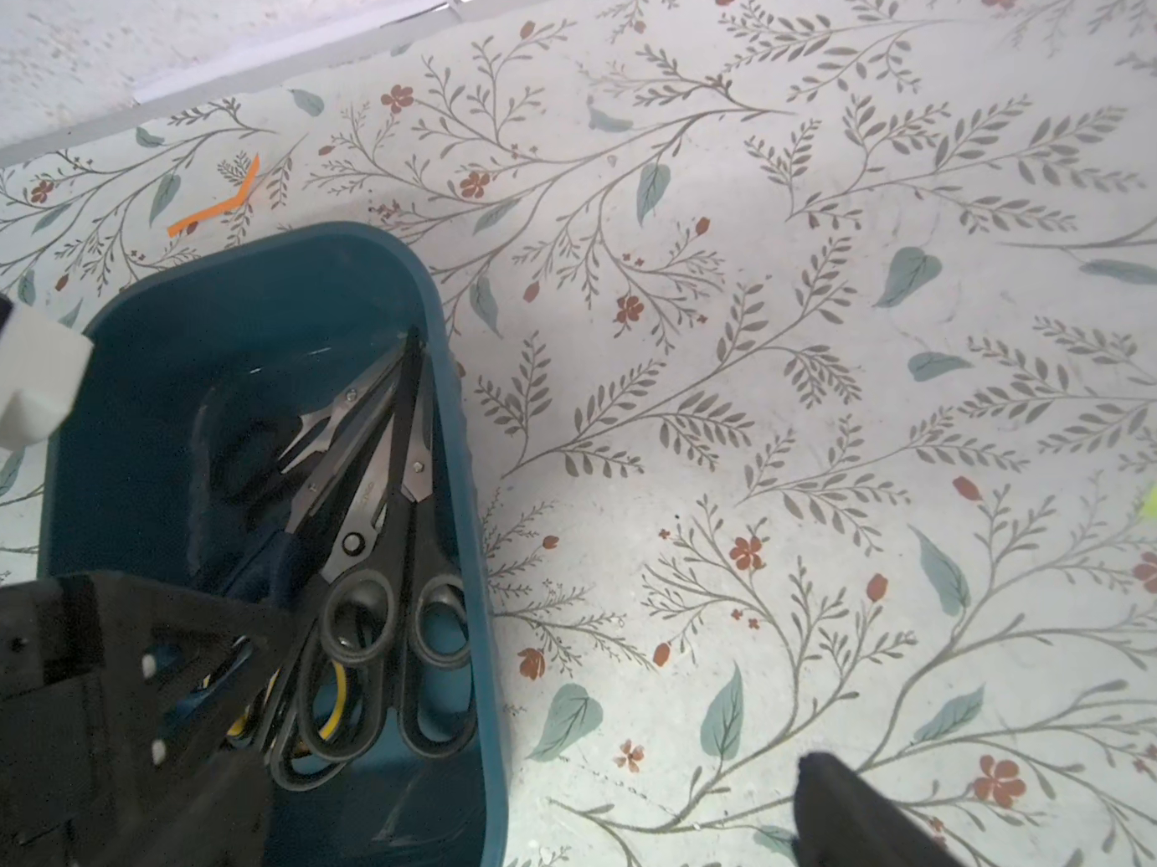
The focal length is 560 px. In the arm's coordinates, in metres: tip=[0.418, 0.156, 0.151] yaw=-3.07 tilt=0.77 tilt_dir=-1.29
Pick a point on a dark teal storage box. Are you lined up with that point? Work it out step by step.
Dark teal storage box: at (383, 856)
Where the gripper would land, going straight down: (595, 709)
Offset right in the image ~ -0.086 m
Offset up in the image ~ -0.054 m
Image right, in the arm's axes = (cos(yaw), sin(yaw)) = (cos(-3.07), sin(-3.07)) = (-0.997, -0.072)
Image up, in the arm's axes = (-sin(yaw), cos(yaw)) = (0.072, -0.997)
Move = offset right * image right + offset up * image up = -0.086 * (-0.997, -0.072) + (-0.054) * (0.072, -0.997) = (0.082, 0.060) m
Goal = tip + move = (0.418, 0.156) + (0.082, 0.060) = (0.500, 0.216) m
Distance to move = sqrt(0.082**2 + 0.060**2) = 0.102 m
Lined up (within 0.02 m)? 0.102 >= 0.02, so no
